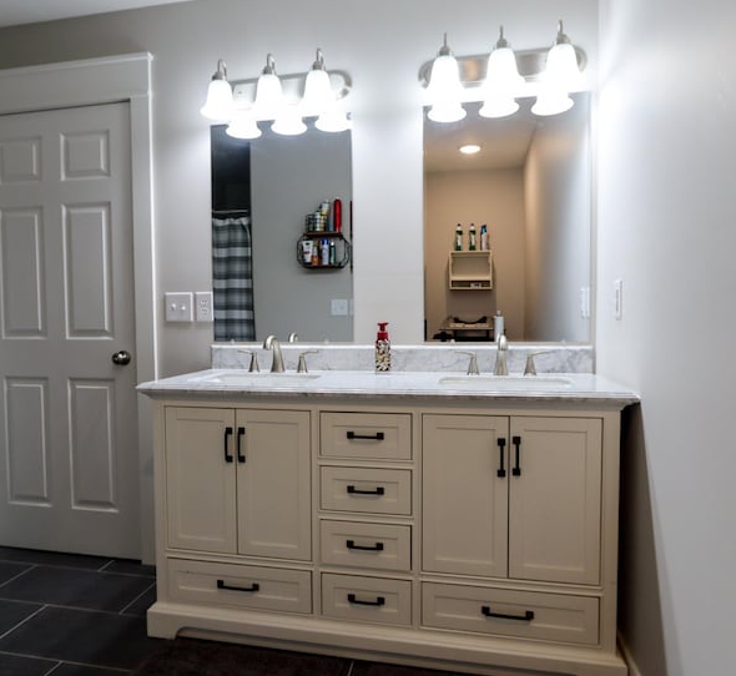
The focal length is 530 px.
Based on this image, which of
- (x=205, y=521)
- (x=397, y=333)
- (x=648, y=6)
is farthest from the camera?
(x=397, y=333)

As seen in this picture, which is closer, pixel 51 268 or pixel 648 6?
pixel 648 6

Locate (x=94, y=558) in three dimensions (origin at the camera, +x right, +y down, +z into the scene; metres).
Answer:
(-1.23, 0.99, 2.38)

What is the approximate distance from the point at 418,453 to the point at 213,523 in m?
0.72

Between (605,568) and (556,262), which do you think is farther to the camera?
(556,262)

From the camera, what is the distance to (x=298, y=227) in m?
2.18

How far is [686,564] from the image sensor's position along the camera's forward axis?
1.10 meters

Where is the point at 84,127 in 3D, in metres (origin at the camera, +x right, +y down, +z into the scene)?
(-1.24, -0.92, 2.34)

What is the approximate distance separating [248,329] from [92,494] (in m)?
1.05

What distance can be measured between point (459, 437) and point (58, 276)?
1.94m

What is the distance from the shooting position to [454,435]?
60.7 inches

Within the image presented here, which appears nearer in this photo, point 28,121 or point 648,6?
point 648,6

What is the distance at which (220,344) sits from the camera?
225cm

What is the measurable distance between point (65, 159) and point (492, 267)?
1.92 m

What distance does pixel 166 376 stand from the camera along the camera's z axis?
2301 mm

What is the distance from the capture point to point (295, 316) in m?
2.20

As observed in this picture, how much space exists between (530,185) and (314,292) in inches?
37.0

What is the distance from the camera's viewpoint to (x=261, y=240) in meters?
2.21

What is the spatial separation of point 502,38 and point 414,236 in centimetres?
75

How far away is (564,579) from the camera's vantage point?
57.9 inches

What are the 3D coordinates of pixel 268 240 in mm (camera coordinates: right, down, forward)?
(-413, -408, 2209)

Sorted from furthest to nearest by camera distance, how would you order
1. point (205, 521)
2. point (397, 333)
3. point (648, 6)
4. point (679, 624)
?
point (397, 333), point (205, 521), point (648, 6), point (679, 624)

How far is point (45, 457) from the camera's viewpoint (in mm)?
2439
